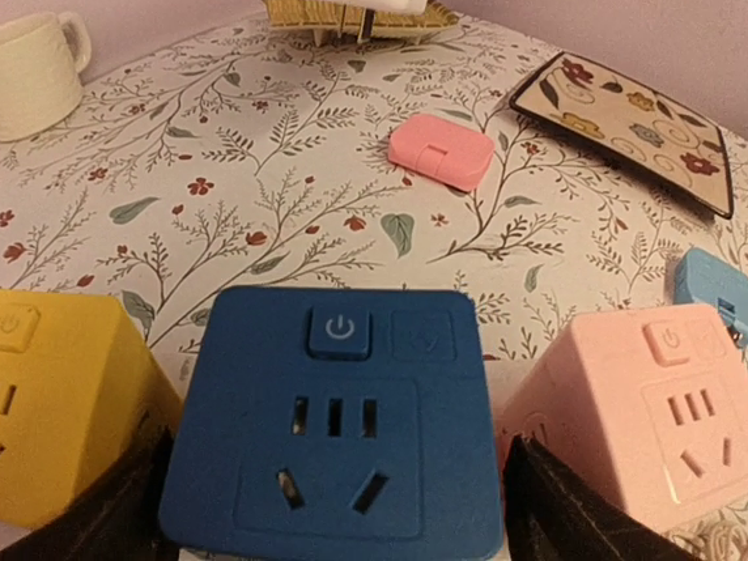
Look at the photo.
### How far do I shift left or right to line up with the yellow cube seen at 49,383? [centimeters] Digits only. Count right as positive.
-6.5

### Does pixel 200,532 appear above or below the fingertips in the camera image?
Below.

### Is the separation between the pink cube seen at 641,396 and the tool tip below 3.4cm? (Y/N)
N.

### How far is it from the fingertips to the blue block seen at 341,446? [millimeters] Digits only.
27

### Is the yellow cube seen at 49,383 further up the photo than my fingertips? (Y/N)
Y.

